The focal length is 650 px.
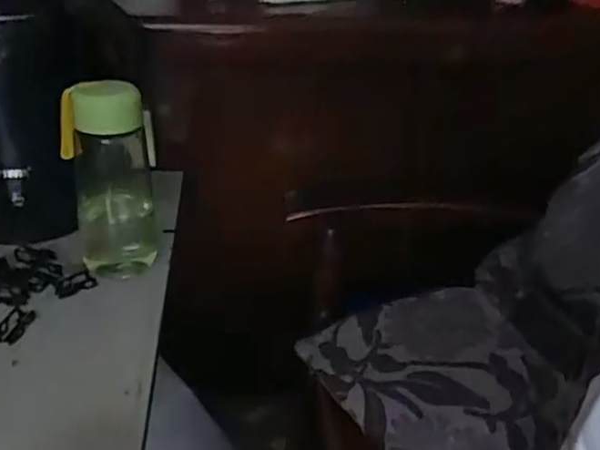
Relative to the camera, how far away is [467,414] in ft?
2.35

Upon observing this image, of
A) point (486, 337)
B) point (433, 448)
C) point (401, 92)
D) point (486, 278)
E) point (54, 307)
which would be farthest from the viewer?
point (401, 92)

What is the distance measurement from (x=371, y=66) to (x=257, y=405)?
0.61m

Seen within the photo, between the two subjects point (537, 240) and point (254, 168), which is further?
point (254, 168)

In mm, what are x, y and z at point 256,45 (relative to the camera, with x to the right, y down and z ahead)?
(-56, -231, 830)

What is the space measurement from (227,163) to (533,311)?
53.4 cm

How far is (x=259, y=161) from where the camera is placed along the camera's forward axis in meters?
1.10

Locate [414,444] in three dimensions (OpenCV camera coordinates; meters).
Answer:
(0.125, 0.239, 0.713)

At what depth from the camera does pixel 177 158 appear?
1.05 m

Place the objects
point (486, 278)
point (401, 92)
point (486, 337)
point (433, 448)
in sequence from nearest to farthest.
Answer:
point (433, 448), point (486, 337), point (486, 278), point (401, 92)

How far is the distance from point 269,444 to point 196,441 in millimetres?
207

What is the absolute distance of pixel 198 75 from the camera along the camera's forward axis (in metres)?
0.86

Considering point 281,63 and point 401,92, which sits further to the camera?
point 401,92

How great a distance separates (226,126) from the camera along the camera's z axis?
3.279 feet

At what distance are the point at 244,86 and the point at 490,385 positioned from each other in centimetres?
50.8

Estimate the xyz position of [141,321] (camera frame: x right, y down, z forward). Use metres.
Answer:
(-0.158, 0.096, 0.641)

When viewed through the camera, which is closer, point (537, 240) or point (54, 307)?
point (54, 307)

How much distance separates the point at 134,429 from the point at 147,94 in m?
0.52

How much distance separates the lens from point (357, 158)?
116.5 centimetres

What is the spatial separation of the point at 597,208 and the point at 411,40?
1.105 ft

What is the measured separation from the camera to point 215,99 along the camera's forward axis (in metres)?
0.93

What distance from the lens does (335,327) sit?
83.8 cm

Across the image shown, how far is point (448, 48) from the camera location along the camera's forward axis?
3.107 ft
